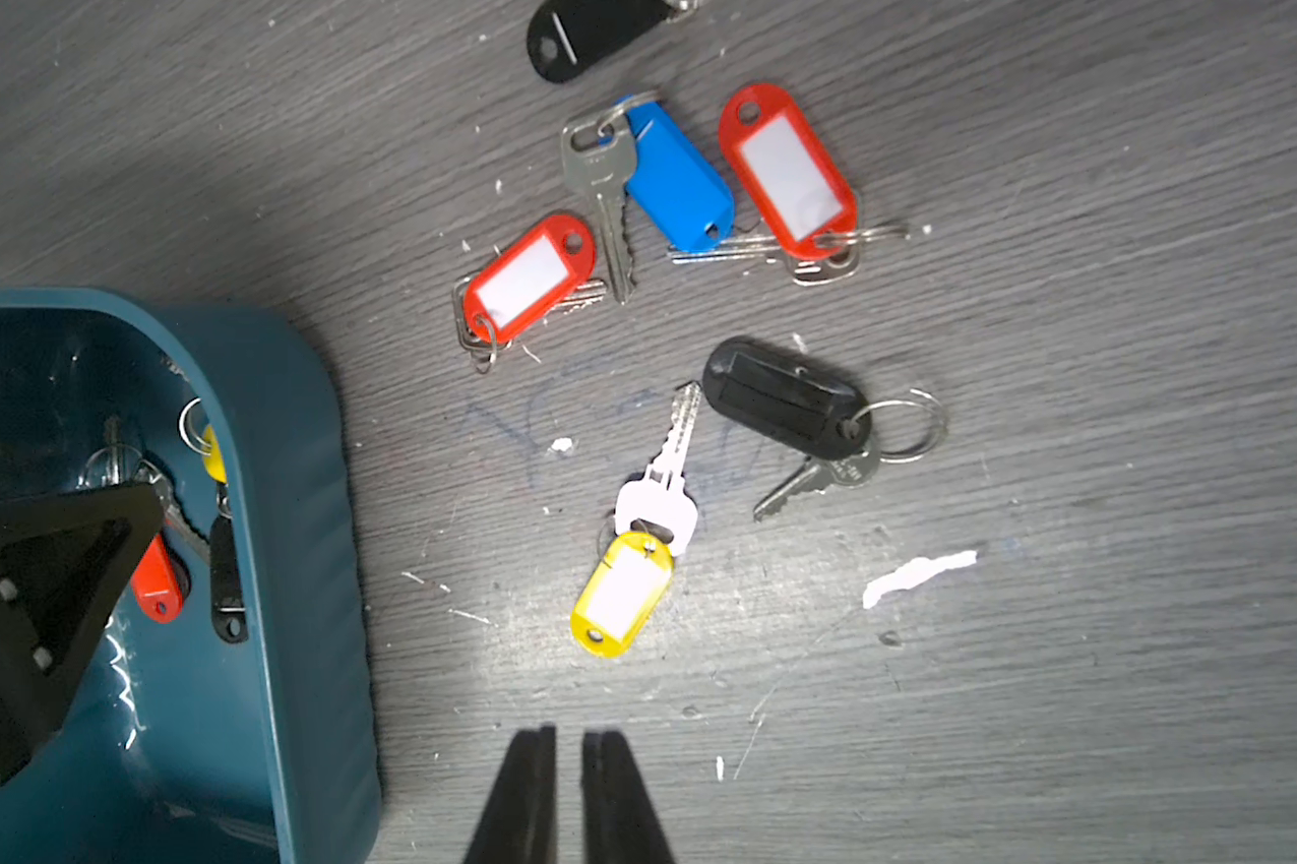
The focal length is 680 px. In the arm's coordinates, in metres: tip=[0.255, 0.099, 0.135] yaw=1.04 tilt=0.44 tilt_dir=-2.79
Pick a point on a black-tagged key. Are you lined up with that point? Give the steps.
Black-tagged key: pixel (769, 390)
Going straight down, the gripper lands at: (734, 468)
Offset right in the picture ≈ 0.010 m
Offset up in the picture ≈ 0.025 m
Picture right, in the arm's axes = (cos(yaw), sin(yaw)) = (cos(1.04), sin(1.04)) = (0.506, 0.862)
Picture up, in the arm's axes = (-sin(yaw), cos(yaw)) = (-0.862, 0.506)
Move = offset right × picture right + offset up × picture up = 0.010 × (0.506, 0.862) + 0.025 × (-0.862, 0.506) = (-0.016, 0.021) m
Goal = tip + move = (0.255, 0.099) + (-0.016, 0.021) = (0.239, 0.120) m
Distance to move = √((-0.016)² + 0.021²) = 0.026 m
Lined up (within 0.02 m)? 0.026 ≥ 0.02, so no
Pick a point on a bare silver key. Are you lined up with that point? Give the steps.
Bare silver key: pixel (654, 505)
Going straight down, the gripper lands at: (734, 468)
Offset right in the picture ≈ -0.025 m
Offset up in the picture ≈ -0.013 m
Picture right, in the arm's axes = (cos(yaw), sin(yaw)) = (cos(1.04), sin(1.04)) = (0.506, 0.862)
Picture up, in the arm's axes = (-sin(yaw), cos(yaw)) = (-0.862, 0.506)
Move = offset right × picture right + offset up × picture up = -0.025 × (0.506, 0.862) + (-0.013) × (-0.862, 0.506) = (-0.001, -0.028) m
Goal = tip + move = (0.255, 0.099) + (-0.001, -0.028) = (0.254, 0.071) m
Distance to move = √((-0.001)² + (-0.028)²) = 0.028 m
Lined up (within 0.02 m)? 0.028 ≥ 0.02, so no
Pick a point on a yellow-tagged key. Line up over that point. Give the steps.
Yellow-tagged key: pixel (627, 585)
Going straight down, the gripper lands at: (734, 468)
Offset right in the picture ≈ -0.032 m
Offset up in the picture ≈ -0.040 m
Picture right, in the arm's axes = (cos(yaw), sin(yaw)) = (cos(1.04), sin(1.04)) = (0.506, 0.862)
Picture up, in the arm's axes = (-sin(yaw), cos(yaw)) = (-0.862, 0.506)
Move = offset right × picture right + offset up × picture up = -0.032 × (0.506, 0.862) + (-0.040) × (-0.862, 0.506) = (0.018, -0.048) m
Goal = tip + move = (0.255, 0.099) + (0.018, -0.048) = (0.273, 0.051) m
Distance to move = √(0.018² + (-0.048)²) = 0.051 m
Lined up to begin with (within 0.02 m)? 0.051 ≥ 0.02, so no
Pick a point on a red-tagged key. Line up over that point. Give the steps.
Red-tagged key: pixel (769, 145)
Going straight down, the gripper lands at: (734, 468)
Offset right in the picture ≈ 0.007 m
Offset up in the picture ≈ 0.090 m
Picture right, in the arm's axes = (cos(yaw), sin(yaw)) = (cos(1.04), sin(1.04)) = (0.506, 0.862)
Picture up, in the arm's axes = (-sin(yaw), cos(yaw)) = (-0.862, 0.506)
Move = offset right × picture right + offset up × picture up = 0.007 × (0.506, 0.862) + 0.090 × (-0.862, 0.506) = (-0.074, 0.052) m
Goal = tip + move = (0.255, 0.099) + (-0.074, 0.052) = (0.181, 0.151) m
Distance to move = √((-0.074)² + 0.052²) = 0.090 m
Lined up to begin with (within 0.02 m)? 0.090 ≥ 0.02, so no
